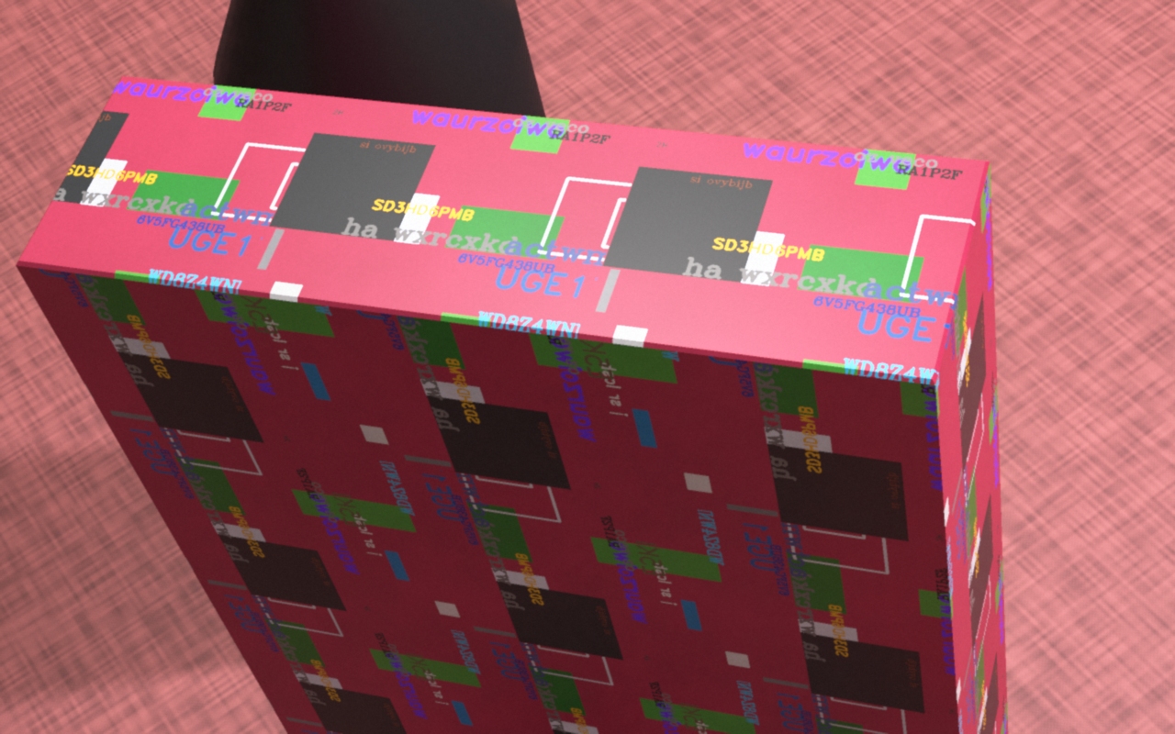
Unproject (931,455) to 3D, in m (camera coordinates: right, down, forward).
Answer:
(0.068, 0.017, 0.424)

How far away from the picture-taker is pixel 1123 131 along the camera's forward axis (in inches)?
33.31

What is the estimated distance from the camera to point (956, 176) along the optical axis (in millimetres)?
435

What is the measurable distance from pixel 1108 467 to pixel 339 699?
11.78 inches

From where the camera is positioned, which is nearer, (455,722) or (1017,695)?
(455,722)

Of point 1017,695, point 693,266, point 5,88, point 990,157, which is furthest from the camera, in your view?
point 5,88

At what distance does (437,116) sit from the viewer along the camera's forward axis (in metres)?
0.470

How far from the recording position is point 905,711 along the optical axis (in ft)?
1.677

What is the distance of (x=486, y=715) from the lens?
1.906 feet

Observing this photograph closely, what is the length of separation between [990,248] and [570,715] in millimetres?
184

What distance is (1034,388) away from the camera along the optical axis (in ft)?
2.555

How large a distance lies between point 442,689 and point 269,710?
7.53 inches

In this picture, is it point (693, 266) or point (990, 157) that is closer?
point (693, 266)

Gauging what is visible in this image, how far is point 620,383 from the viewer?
435 mm

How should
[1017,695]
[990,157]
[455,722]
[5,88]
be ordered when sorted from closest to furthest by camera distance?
[455,722]
[1017,695]
[990,157]
[5,88]

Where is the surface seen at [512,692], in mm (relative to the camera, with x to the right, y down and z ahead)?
(-20, 85, 565)

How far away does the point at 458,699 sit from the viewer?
57.8 cm

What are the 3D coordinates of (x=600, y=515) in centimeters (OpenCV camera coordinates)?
(0.3, 3.3, 47.9)

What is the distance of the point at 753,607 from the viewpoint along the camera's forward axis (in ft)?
1.616

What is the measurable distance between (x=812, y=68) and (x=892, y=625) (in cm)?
45.4

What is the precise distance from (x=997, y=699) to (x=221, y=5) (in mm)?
548

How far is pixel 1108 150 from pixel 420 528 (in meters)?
0.430

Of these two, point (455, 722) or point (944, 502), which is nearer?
point (944, 502)
